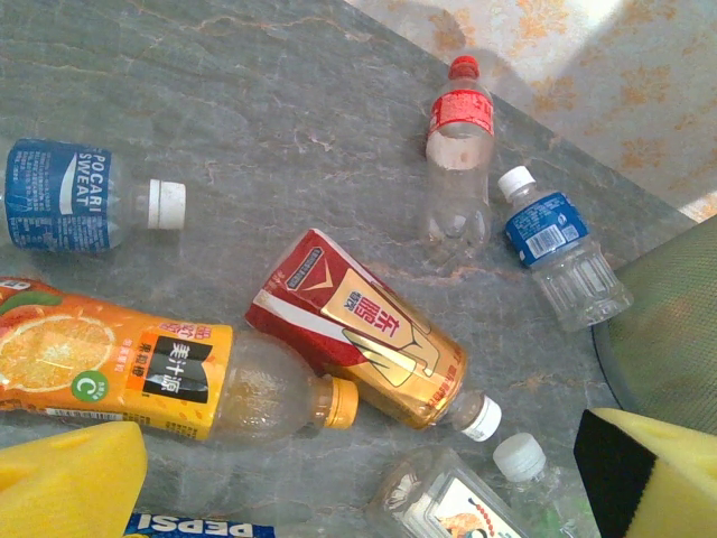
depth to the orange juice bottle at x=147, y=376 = 21.4 cm
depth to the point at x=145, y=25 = 37.6 cm
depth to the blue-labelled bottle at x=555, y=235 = 38.6 cm
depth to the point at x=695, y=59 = 45.2 cm
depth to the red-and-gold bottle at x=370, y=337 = 26.3 cm
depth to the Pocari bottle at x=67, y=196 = 23.6 cm
